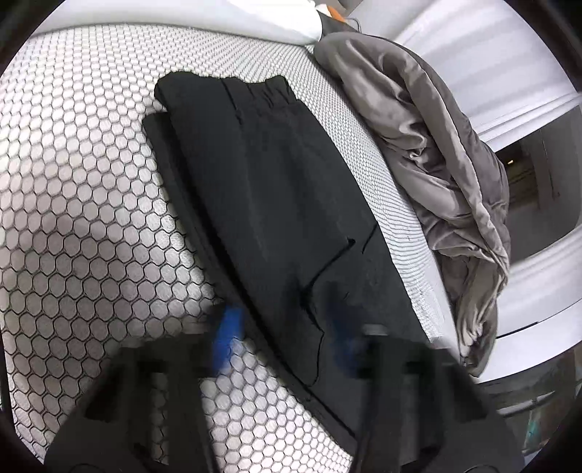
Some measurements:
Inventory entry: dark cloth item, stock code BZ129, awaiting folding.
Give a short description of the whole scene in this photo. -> A dark, crumpled piece of cloth lies on a pale surface with a fine dark net-like pattern. A bunched grey cloth and some white shapes are off to the right, and blurry dark gripper parts show along the bottom edge.
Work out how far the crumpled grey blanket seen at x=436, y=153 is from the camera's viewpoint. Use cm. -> 47.0
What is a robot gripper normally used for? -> It is normally used to grasp, hold and move objects.
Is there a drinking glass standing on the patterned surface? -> No, there is no drinking glass on it.
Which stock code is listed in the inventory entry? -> BZ129
